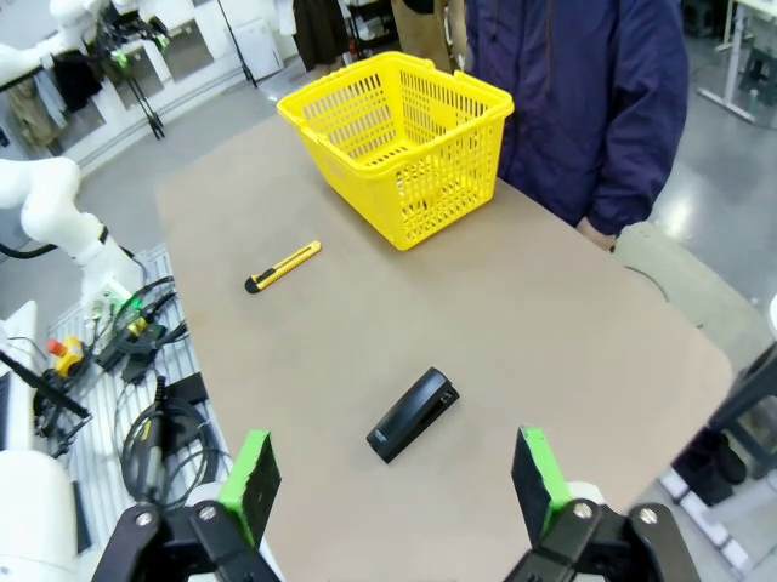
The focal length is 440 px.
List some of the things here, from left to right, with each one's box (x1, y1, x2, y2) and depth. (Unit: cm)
black tripod: [125, 70, 165, 141]; 341.5 cm
yellow utility knife: [245, 241, 322, 293]; 70.1 cm
yellow plastic basket: [278, 52, 514, 250]; 75.2 cm
black stapler: [367, 367, 459, 463]; 47.5 cm
black shoe: [673, 447, 733, 507]; 103.3 cm
black shoe: [691, 429, 747, 485]; 99.4 cm

